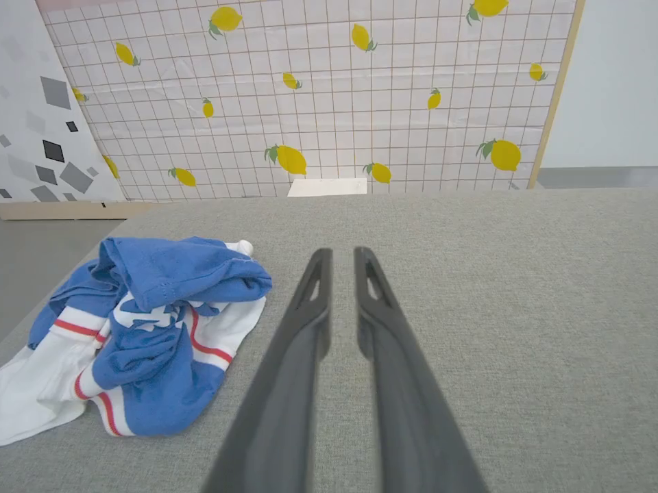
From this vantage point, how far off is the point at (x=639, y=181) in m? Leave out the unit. 1.068
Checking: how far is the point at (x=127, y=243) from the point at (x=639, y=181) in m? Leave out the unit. 1.466
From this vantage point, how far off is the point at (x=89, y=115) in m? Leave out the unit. 0.892
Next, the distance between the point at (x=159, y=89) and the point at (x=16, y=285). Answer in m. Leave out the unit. 0.678
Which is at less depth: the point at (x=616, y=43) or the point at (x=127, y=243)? point at (x=127, y=243)
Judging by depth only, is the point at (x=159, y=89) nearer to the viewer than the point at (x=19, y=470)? No.
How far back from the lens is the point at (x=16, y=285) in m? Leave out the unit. 0.907
